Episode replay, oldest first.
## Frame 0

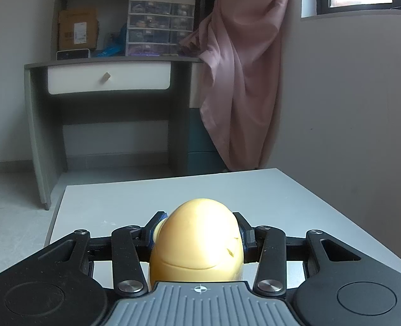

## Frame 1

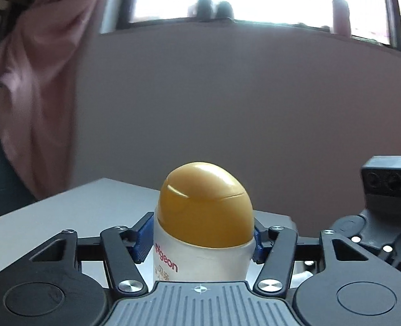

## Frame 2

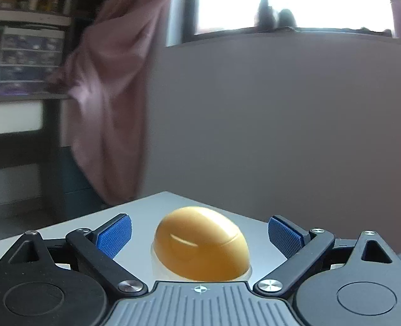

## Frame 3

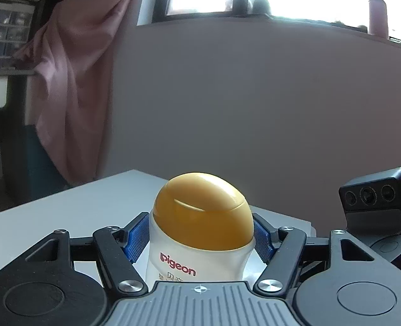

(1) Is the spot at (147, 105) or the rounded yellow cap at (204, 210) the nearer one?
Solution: the rounded yellow cap at (204, 210)
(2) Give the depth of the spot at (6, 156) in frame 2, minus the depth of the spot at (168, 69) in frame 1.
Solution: 25.6 cm
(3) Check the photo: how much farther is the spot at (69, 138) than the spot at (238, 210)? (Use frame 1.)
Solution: about 92.6 cm
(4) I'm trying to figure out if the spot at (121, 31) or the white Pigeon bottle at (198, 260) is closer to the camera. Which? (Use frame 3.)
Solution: the white Pigeon bottle at (198, 260)
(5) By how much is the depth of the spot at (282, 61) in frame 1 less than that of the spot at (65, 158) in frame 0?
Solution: 76.0 cm
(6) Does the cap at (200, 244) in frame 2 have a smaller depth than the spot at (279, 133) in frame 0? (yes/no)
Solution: yes
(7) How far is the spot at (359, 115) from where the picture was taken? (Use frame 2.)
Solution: about 66.1 cm
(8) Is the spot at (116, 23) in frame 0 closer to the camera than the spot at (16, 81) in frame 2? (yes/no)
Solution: no
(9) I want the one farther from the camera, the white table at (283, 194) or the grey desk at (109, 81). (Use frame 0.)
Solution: the grey desk
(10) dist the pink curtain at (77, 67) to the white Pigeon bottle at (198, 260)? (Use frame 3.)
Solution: about 118.3 cm
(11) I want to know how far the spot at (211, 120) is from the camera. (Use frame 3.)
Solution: about 92.3 cm
